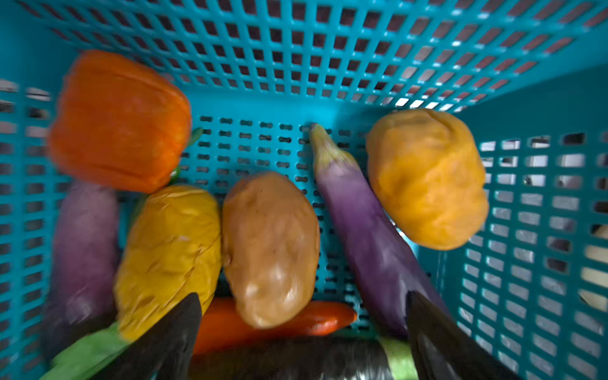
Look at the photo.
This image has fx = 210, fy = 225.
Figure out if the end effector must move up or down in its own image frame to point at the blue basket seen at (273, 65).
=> Up
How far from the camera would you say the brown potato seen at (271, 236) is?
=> 11.6 centimeters
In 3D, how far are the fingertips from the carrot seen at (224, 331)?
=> 7.3 centimeters
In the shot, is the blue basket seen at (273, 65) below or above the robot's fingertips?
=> Above
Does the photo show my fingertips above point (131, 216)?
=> No
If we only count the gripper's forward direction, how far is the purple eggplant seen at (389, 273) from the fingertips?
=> 2.9 centimeters
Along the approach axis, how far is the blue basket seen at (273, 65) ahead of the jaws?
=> 7.9 centimeters
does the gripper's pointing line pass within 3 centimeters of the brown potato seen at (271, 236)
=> Yes
